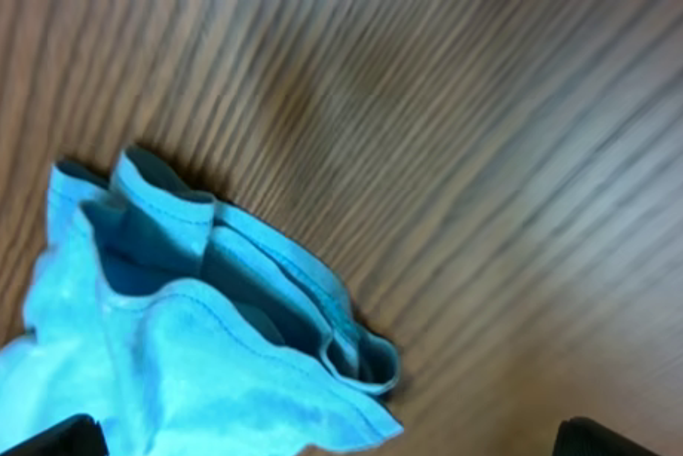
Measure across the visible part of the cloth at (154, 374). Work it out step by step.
Physical size ≈ 14.2 cm
Edge pixels: (24, 319), (335, 451)
Size in pixels = √((335 − 24)² + (451 − 319)²) = 338 px
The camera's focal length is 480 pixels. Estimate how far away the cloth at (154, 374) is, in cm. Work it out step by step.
Distance = focal length × physical size / size in pixels = 480 × 14.2 / 338 = 20.2 cm
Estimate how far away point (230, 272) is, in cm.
18.5
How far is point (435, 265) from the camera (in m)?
0.178
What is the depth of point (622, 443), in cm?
7.8
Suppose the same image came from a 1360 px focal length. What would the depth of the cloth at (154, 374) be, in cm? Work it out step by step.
Distance = focal length × physical size / size in pixels = 1360 × 14.2 / 338 = 57.1 cm
